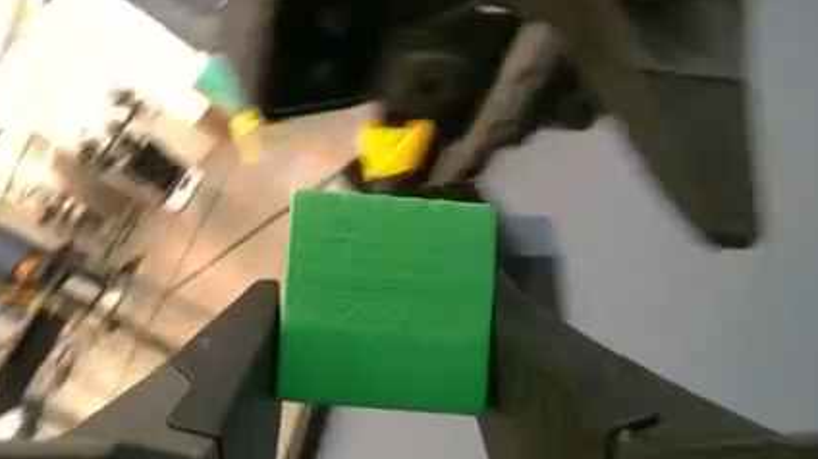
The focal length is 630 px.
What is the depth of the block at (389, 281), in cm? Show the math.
Actual size ≈ 2.9 cm
Edge pixels: (380, 408), (395, 198)
Size in the image = sqrt((395 - 380)^2 + (408 - 198)^2) = 211 px
Distance from the camera = focal length * actual size / size in the image = 630 * 2.9 / 211 = 8.7 cm
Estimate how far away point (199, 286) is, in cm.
419.0
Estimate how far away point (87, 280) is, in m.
3.747
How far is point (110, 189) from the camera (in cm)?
431.3
